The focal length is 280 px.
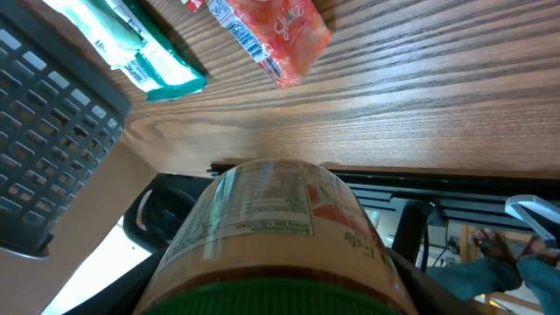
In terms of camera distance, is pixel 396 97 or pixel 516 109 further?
pixel 396 97

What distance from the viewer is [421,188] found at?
0.921ft

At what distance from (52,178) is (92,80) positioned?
0.546 ft

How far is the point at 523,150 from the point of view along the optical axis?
8.17 inches

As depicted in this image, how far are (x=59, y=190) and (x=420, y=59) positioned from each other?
0.51 m

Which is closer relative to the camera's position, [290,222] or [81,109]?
[290,222]

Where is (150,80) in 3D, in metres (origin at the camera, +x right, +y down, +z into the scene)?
(-0.165, -0.100, 0.365)

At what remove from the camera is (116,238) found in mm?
2272

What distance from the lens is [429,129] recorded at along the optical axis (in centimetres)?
23.4

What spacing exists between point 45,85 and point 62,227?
1.476ft

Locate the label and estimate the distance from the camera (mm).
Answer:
(262, 206), 77 mm

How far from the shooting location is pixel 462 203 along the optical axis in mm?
266

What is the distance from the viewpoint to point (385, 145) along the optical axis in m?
0.28

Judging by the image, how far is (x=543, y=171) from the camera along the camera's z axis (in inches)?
8.43

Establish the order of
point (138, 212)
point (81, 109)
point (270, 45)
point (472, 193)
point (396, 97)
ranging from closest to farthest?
1. point (270, 45)
2. point (396, 97)
3. point (472, 193)
4. point (81, 109)
5. point (138, 212)

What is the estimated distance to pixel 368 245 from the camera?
0.240 ft

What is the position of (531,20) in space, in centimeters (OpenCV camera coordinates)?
(13.0, -7.0, 14.4)

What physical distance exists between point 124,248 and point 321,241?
2.68 m
